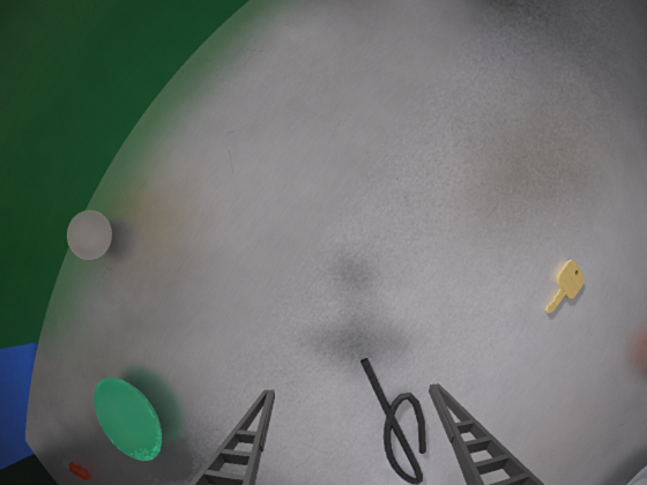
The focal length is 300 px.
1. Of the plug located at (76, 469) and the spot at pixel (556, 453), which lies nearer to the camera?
The spot at pixel (556, 453), by the look of it.
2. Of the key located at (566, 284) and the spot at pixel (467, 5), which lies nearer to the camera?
The key located at (566, 284), by the look of it.
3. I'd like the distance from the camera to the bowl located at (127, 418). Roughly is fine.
Looks like 0.18 m.
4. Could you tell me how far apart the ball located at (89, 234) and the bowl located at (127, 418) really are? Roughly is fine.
~0.16 m
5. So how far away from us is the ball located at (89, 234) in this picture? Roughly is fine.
Around 0.17 m.
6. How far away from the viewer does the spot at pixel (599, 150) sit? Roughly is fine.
It's roughly 0.17 m from the lens.
